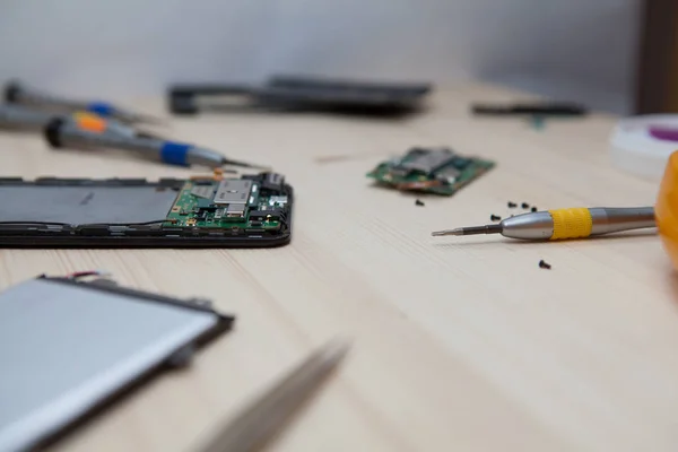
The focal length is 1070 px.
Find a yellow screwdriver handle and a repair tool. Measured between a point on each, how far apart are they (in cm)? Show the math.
Yellow screwdriver handle: at (572, 223), depth ≈ 45.9 cm
Repair tool: at (565, 223), depth ≈ 45.8 cm
Offset in the image plane ≈ 0.3 cm
Depth offset = 45.9 − 45.8 = 0.1 cm
Total distance = √(offset in the image plane² + depth offset²) = √(0.3² + 0.1²) = 0.3 cm
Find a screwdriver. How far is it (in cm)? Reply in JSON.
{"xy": [139, 145], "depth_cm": 58.4}
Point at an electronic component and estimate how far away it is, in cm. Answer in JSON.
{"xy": [233, 206], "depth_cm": 46.8}
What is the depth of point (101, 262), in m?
0.43
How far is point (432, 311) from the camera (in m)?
0.40
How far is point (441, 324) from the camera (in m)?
0.39
